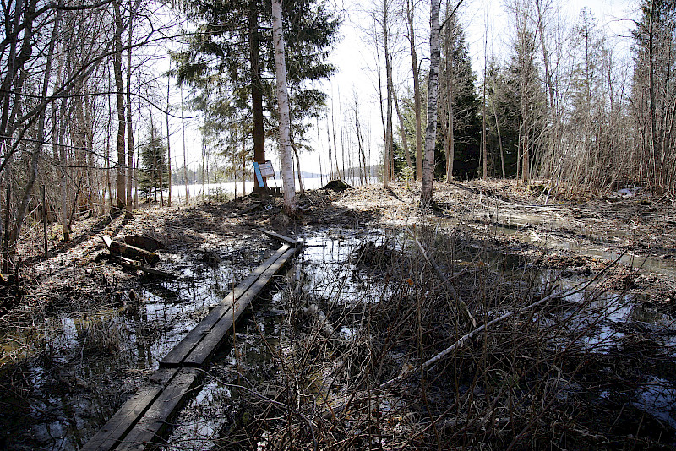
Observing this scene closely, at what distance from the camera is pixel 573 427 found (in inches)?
80.0

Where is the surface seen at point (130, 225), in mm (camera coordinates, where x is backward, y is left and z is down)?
(-9398, 5458, 11)

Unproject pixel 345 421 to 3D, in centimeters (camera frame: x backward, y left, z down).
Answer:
(-207, -4, 114)

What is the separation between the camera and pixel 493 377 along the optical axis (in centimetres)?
269

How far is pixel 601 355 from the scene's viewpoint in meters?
2.78

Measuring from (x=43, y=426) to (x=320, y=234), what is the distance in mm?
6833

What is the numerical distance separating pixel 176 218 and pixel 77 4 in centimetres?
662

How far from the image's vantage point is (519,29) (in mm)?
17562

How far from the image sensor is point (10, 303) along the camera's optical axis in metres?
4.20

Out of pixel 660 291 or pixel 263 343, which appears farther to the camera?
pixel 660 291

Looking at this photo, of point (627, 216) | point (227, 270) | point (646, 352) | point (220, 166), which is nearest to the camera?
point (646, 352)

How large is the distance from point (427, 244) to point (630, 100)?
12.1m

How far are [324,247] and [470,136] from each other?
21.5 metres

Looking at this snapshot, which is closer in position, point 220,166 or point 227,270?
point 227,270

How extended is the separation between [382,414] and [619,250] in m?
6.19

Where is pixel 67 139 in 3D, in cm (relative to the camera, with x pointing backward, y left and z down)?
(-723, 548, -174)

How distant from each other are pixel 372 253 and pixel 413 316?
2.61m

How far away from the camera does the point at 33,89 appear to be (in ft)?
16.2

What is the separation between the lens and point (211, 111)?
16594 mm

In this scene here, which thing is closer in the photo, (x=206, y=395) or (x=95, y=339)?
(x=206, y=395)

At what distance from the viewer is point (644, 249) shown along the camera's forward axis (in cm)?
609

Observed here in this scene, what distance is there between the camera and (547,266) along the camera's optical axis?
5.36 metres

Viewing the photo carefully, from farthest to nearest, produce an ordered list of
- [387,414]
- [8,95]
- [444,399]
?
1. [8,95]
2. [444,399]
3. [387,414]
